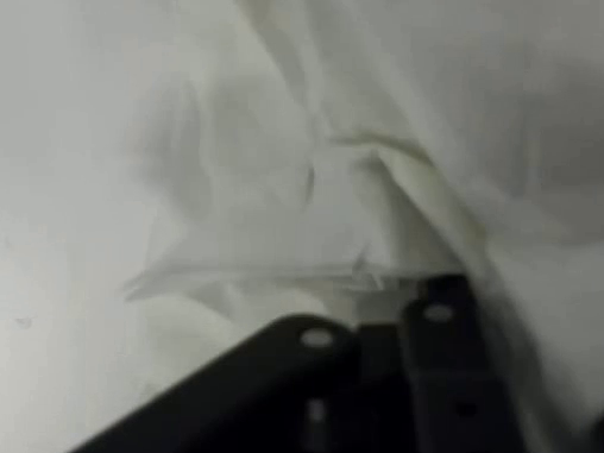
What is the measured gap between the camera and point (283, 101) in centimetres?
16.4

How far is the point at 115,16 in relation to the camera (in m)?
0.168

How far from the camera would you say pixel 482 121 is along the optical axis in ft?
0.502

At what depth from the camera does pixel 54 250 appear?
199 millimetres

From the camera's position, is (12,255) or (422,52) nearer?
(422,52)

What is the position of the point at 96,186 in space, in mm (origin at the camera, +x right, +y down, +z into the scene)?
(-44, -9, 188)

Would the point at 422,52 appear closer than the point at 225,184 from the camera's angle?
Yes

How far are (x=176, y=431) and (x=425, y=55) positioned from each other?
0.081 metres

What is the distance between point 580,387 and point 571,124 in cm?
5.9

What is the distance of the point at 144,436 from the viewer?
0.335ft

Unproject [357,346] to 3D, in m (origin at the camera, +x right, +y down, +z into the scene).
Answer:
(0.008, 0.016, 0.122)

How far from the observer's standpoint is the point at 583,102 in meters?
0.150

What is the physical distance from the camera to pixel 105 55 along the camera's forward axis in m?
0.173

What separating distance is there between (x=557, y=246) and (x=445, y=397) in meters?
0.060

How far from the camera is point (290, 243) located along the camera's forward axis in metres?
0.167

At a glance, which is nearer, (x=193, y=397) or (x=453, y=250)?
(x=193, y=397)
